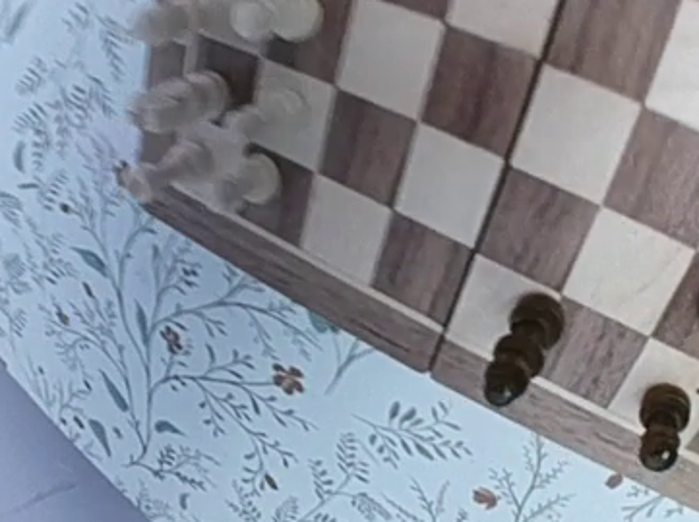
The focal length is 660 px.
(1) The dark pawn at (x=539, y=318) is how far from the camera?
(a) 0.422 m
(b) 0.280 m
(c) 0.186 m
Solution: c
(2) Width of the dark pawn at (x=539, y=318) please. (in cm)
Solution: 1.3 cm
